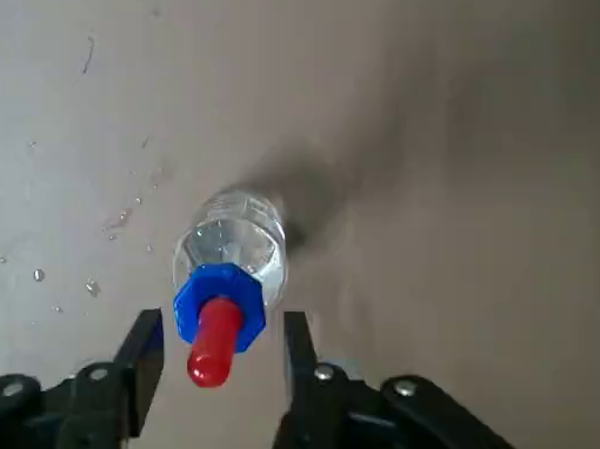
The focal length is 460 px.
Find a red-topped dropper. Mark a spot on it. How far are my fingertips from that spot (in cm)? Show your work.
Where the fingertips would meet: pixel (224, 331), depth ≈ 15.6 cm
Red-topped dropper: pixel (220, 317), depth ≈ 16.1 cm
Forward = object depth - fingertip depth = 16.1 - 15.6 = 0.5 cm
Right of the fingertips ≈ -0.2 cm
Down from the fingertips ≈ -0.3 cm
Total distance = sqrt(forward^2 + right^2 + down^2) = sqrt(0.5^2 + (-0.2)^2 + (-0.3)^2) = 0.6 cm
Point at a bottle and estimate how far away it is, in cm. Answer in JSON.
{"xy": [237, 234], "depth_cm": 21.7}
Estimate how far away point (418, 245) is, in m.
0.28
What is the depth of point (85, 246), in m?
0.28
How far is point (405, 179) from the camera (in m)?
0.27
